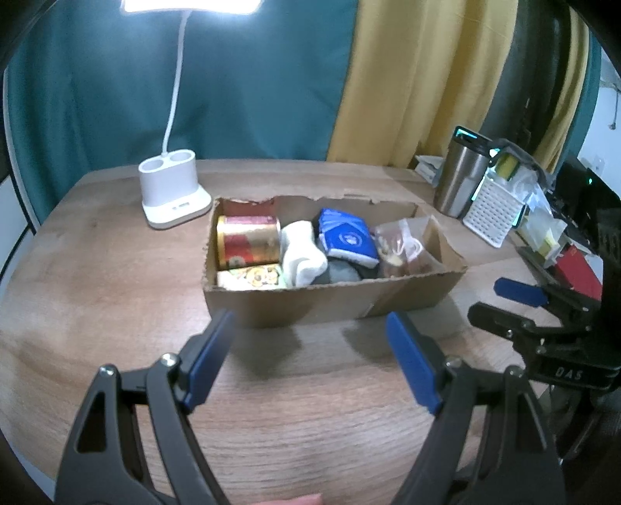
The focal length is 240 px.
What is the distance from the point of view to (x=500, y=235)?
352 millimetres

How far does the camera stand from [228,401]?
0.513ft

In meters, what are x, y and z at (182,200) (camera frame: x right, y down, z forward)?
(-0.190, -0.077, 0.316)

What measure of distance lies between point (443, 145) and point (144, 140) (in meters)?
0.745

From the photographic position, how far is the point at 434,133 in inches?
21.61

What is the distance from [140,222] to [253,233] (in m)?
0.209

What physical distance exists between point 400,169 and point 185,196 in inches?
20.32

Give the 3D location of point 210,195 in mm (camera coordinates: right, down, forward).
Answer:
(-160, -92, 359)

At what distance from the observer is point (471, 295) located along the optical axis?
27.7cm

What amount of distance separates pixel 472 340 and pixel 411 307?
0.323ft

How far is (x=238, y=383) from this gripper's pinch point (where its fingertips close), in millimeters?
103

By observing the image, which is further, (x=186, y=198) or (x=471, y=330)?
(x=186, y=198)

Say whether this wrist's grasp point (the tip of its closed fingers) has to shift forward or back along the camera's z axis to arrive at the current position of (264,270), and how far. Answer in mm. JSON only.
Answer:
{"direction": "forward", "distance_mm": 92}

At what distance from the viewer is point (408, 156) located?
0.569m

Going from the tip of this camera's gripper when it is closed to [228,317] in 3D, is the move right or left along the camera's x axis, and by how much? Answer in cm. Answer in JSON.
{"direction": "left", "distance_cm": 3.8}

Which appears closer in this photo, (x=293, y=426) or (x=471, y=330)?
(x=293, y=426)

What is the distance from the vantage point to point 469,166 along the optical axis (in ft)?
1.134

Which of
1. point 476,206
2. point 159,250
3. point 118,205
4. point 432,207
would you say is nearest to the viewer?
point 159,250

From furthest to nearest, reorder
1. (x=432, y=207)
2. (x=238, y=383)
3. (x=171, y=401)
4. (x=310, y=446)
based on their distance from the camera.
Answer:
1. (x=432, y=207)
2. (x=238, y=383)
3. (x=310, y=446)
4. (x=171, y=401)

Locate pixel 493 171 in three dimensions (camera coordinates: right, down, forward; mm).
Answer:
(374, -162, 355)

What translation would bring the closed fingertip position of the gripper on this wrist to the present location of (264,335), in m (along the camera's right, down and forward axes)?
(-0.040, 0.042, 0.077)

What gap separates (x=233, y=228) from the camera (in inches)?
8.51

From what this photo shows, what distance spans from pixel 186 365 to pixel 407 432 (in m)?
0.192

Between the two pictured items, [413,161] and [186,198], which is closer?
[186,198]

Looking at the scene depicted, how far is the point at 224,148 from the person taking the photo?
44.9 centimetres

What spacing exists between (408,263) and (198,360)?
196 millimetres

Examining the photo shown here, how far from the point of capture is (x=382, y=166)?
562mm
